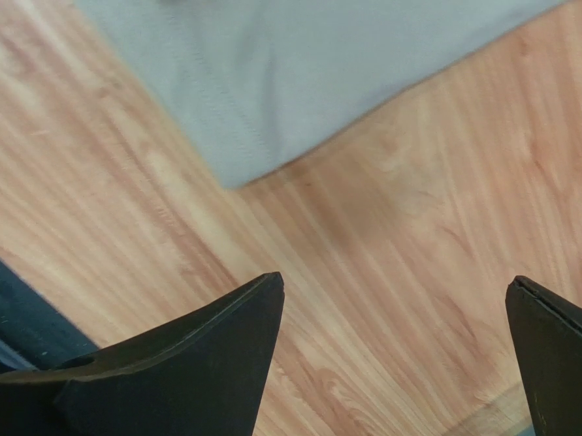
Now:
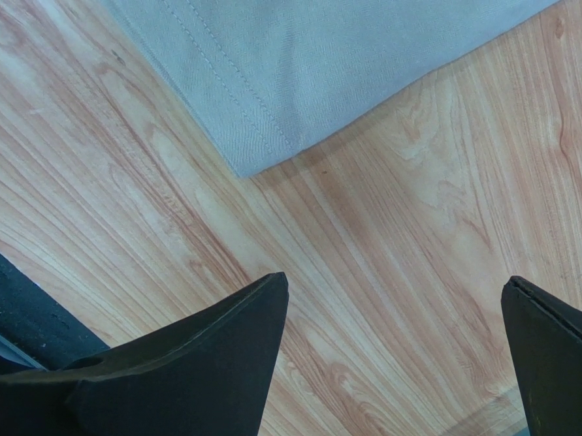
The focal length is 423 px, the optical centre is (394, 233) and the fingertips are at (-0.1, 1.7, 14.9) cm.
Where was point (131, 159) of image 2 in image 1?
[127, 174]
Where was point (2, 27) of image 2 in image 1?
[13, 58]
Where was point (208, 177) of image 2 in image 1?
[199, 190]
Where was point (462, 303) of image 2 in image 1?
[446, 310]
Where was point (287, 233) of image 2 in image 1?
[273, 243]
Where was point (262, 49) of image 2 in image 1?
[246, 72]
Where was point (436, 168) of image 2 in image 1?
[414, 179]
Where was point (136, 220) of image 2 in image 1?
[132, 231]
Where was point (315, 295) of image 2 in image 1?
[303, 303]
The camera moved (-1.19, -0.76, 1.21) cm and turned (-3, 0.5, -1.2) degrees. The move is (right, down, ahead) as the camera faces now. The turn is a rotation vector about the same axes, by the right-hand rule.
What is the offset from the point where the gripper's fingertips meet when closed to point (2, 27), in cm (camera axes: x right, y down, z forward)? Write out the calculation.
Same point in image 1: (13, 58)
Lens distortion: small
With the camera's turn undone = (13, 58) rotated by (3, -0.5, 1.2) degrees = (1, 22)
Shift in y = 22 − 27 = -5 px, too small to triangulate
Depth ≈ 13.8 cm
Right of the camera = (x − centre x) × depth ÷ focal length = (2 − 394) × 13.8 ÷ 423 = -12.8 cm
Down from the camera = (y − centre y) × depth ÷ focal length = (27 − 233) × 13.8 ÷ 423 = -6.7 cm
From the fingertips = (right, down, depth) − fingertips = (-12.8, -6.7, 13.8) − (-0.1, 1.7, 14.9) = (-12.7, -8.4, -1.1) cm
Between the fingers? no
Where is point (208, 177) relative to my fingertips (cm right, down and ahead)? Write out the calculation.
Same point in image 1: (199, 190)
Lens distortion: small
With the camera's turn undone = (199, 190) rotated by (3, -0.5, 1.2) degrees = (194, 163)
Shift in x = 194 − 208 = -14 px
Pixels from centre = 194 − 394 = -200 px
Depth = (focal length × move right − pixels from centre × move ahead) ÷ shift = (423 × (-1.19) − (-200) × 1.21) ÷ (-14) = (-503.37 − (-242)) ÷ (-14) = -261.37 ÷ (-14) = 18.7 cm
Right of the camera = (x − centre x) × depth ÷ focal length = (208 − 394) × 18.7 ÷ 423 = -8.2 cm
Down from the camera = (y − centre y) × depth ÷ focal length = (177 − 233) × 18.7 ÷ 423 = -2.5 cm
From the fingertips = (right, down, depth) − fingertips = (-8.2, -2.5, 18.7) − (-0.1, 1.7, 14.9) = (-8.1, -4.2, 3.8) cm
Between the fingers? no
